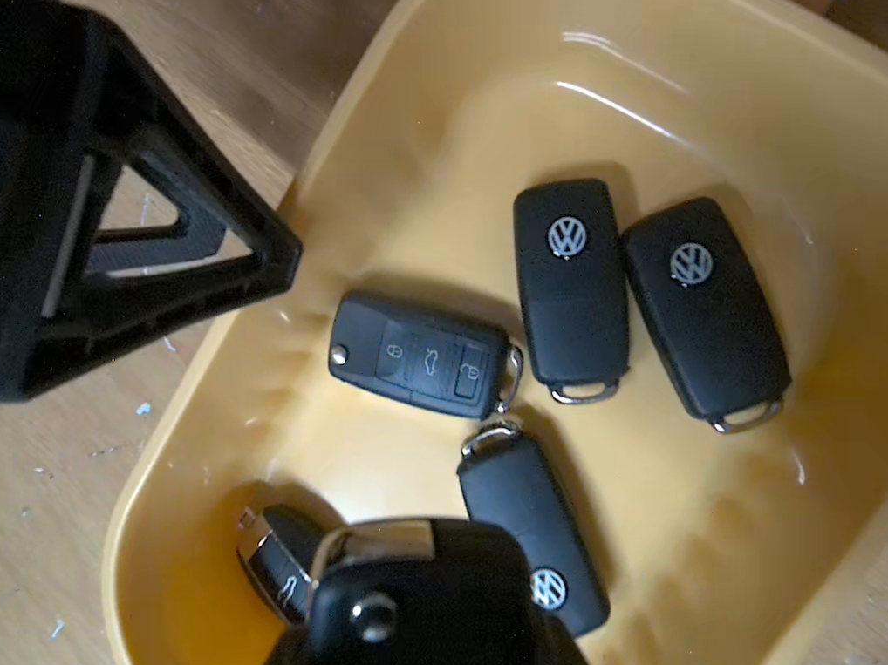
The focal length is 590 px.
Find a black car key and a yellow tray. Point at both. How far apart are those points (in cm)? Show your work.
Black car key: pixel (696, 287), depth ≈ 18.2 cm
Yellow tray: pixel (574, 50), depth ≈ 19.6 cm
Offset across the image ≈ 8.2 cm
Depth offset = 19.6 − 18.2 = 1.4 cm
Straight-line distance = √(offset across the image² + depth offset²) = √(8.2² + 1.4²) = 8.3 cm
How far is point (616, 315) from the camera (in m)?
0.188
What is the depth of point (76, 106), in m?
0.096
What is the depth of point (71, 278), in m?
0.107
